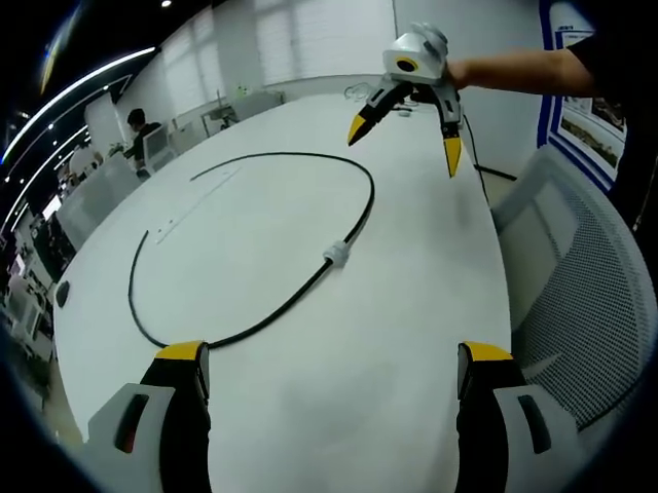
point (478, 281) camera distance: 22 centimeters
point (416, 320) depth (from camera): 20 centimeters
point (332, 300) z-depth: 23 centimeters
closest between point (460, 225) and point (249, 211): Point (460, 225)
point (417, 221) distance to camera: 31 centimeters
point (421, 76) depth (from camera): 18 centimeters
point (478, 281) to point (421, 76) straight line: 26 centimeters
